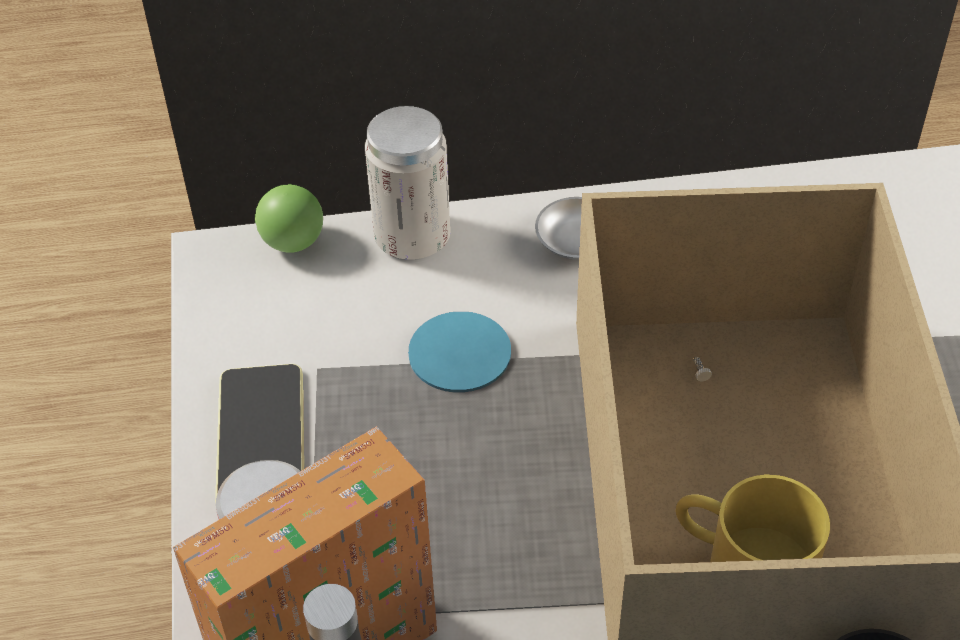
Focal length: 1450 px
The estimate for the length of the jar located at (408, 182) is 0.15 m.
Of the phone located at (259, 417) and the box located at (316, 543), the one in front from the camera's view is the box.
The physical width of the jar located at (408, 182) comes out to 0.07 m.
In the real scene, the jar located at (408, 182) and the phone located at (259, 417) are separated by 0.26 m, point to point.
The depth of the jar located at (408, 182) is 1.35 m.
